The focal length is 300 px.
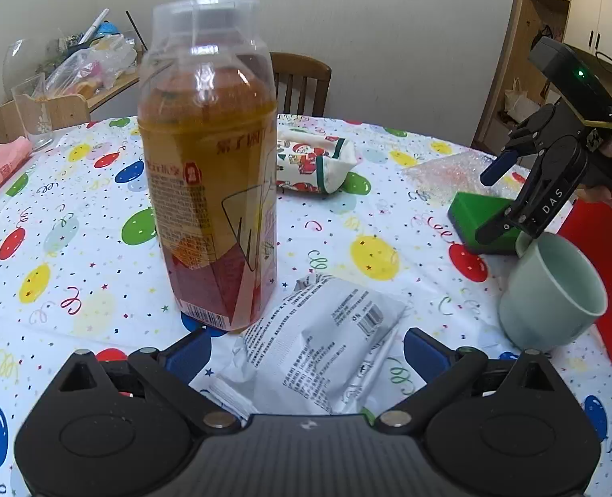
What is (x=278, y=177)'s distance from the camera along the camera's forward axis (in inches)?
11.16

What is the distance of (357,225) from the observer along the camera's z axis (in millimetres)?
279

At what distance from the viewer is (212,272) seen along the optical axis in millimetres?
147

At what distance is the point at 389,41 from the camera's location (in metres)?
0.875

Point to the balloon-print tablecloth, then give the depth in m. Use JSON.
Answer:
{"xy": [90, 241], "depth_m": 0.231}

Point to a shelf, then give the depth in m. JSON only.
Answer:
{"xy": [114, 90], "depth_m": 0.537}

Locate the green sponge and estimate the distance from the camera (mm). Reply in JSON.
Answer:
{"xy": [476, 217], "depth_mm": 268}

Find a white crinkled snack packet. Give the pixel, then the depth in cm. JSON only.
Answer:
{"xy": [319, 345], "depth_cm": 14.5}

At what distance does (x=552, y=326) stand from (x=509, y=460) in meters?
0.184

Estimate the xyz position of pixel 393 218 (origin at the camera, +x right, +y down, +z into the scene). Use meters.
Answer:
(0.089, -0.031, 0.296)

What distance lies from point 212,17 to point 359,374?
0.610 ft

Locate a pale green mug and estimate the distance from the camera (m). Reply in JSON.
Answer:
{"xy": [552, 289], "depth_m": 0.151}

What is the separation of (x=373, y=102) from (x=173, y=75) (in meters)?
1.134

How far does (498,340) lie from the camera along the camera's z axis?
19.8cm

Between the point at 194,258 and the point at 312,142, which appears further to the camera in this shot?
the point at 312,142

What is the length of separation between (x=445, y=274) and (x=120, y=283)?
275mm

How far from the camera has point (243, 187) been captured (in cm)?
12.3

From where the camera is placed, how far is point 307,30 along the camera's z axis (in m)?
0.850

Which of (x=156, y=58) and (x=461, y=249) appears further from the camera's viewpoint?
(x=461, y=249)

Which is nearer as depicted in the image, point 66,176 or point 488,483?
point 488,483

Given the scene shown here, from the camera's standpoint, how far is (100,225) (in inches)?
9.75

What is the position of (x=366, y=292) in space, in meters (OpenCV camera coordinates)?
(0.037, 0.027, 0.179)
